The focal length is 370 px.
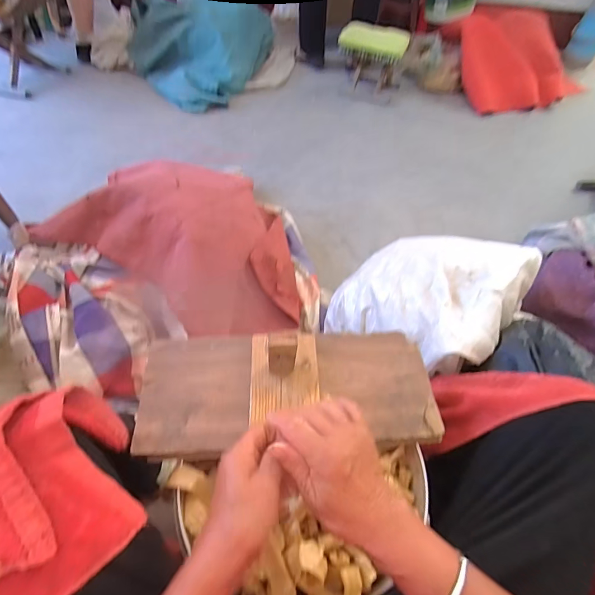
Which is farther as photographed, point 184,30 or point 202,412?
point 184,30

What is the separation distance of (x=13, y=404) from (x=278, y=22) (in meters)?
2.212

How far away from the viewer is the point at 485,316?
0.651 meters

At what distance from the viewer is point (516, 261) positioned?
71.5 cm

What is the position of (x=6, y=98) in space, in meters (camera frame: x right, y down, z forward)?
(-1.143, -0.785, 1.467)

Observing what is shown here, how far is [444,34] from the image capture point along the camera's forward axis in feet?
5.690

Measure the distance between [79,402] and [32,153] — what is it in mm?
1291

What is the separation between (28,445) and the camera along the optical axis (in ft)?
1.059

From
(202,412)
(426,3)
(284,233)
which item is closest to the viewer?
(202,412)

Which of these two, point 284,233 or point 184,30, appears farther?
point 184,30

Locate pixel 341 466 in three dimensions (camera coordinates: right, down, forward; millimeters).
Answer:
(37, 142, 314)

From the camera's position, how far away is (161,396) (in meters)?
0.487

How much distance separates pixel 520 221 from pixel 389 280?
0.770m

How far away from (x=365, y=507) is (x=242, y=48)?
5.971 ft

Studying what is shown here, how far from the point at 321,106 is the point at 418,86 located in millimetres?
558

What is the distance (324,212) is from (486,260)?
0.593 meters

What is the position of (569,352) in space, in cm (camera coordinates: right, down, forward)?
(44.1, 8.8, 60.4)

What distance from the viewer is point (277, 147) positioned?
1371mm

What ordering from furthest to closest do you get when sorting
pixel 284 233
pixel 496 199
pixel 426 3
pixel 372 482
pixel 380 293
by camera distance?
pixel 426 3, pixel 496 199, pixel 284 233, pixel 380 293, pixel 372 482

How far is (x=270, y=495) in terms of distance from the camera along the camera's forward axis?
1.015 feet

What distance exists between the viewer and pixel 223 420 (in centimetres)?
47.4

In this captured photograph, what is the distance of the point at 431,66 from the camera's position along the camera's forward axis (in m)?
1.666

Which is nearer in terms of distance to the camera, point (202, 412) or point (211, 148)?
point (202, 412)
